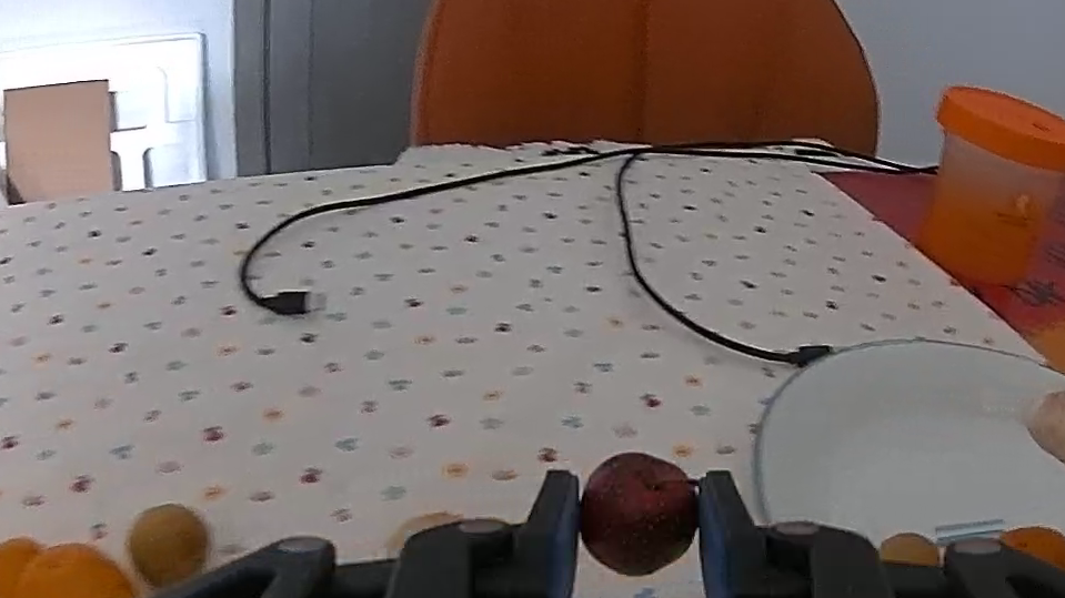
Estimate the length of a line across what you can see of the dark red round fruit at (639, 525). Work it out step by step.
Physical span ≈ 2.1 cm
Edge pixels: (639, 453), (639, 575)
Apparent span = 575 - 453 = 122 px
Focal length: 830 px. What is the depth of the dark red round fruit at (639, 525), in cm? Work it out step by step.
Distance from the camera = focal length * physical span / apparent span = 830 * 2.1 / 122 = 14.3 cm
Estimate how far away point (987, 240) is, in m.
0.499
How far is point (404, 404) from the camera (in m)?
0.321
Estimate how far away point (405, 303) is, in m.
0.382
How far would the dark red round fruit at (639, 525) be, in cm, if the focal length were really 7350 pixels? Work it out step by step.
Distance from the camera = focal length * physical span / apparent span = 7350 * 2.1 / 122 = 126.5 cm
